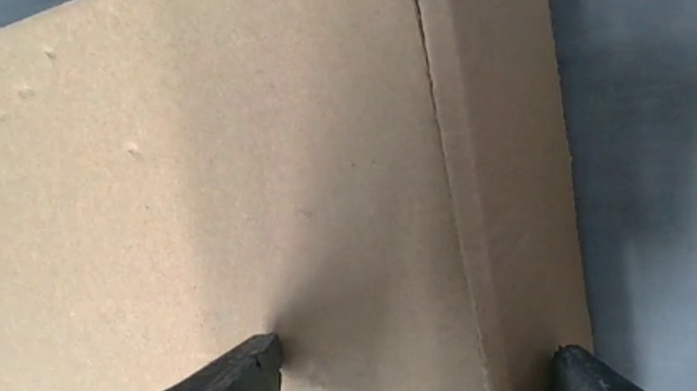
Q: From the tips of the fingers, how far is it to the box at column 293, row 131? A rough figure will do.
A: roughly 57 mm
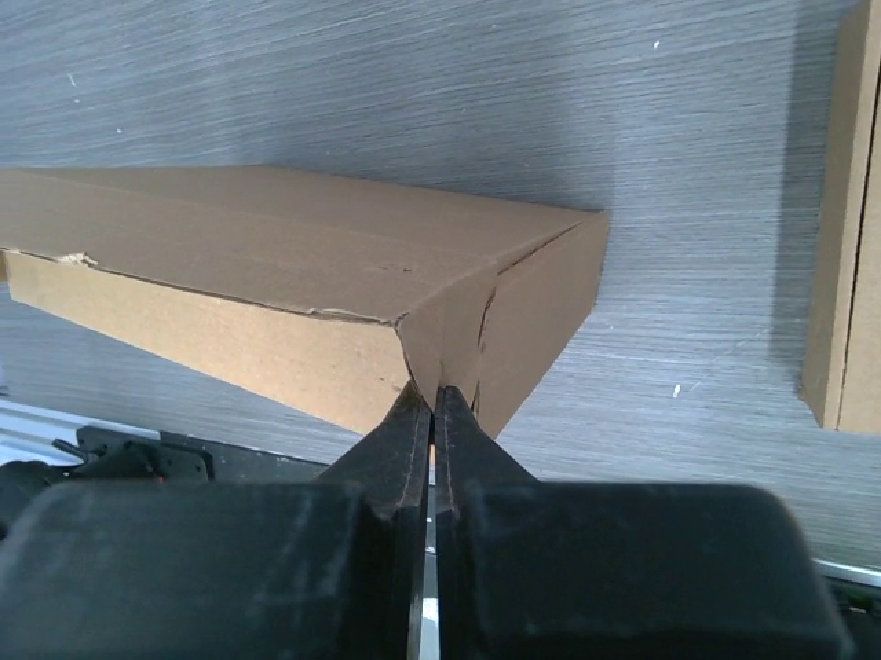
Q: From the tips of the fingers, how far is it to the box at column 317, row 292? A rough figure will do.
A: roughly 42 mm
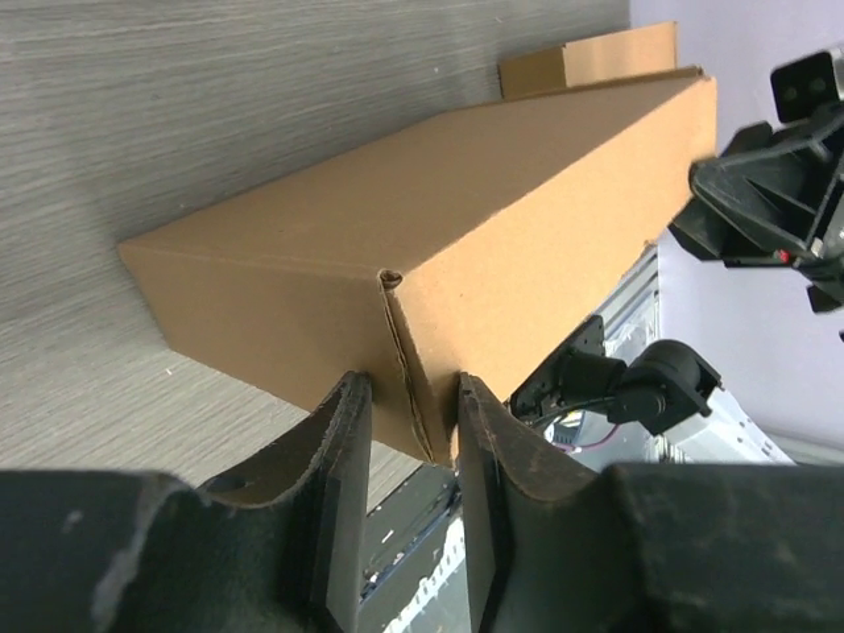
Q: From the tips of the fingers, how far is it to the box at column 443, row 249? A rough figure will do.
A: roughly 40 mm
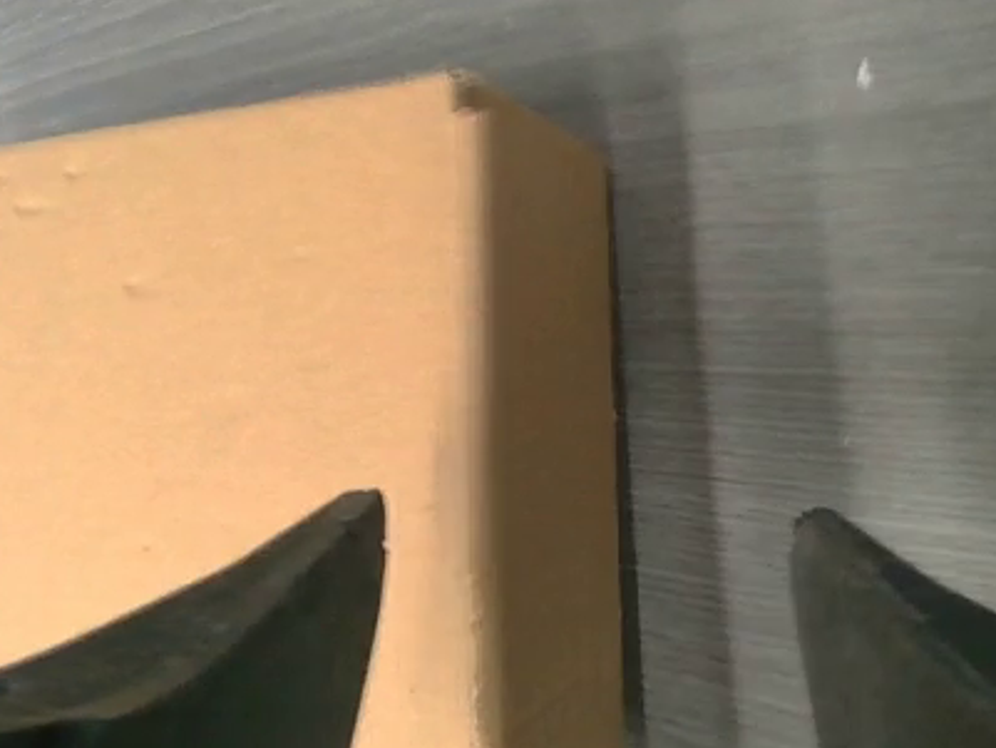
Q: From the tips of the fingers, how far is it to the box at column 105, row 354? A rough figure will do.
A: roughly 118 mm
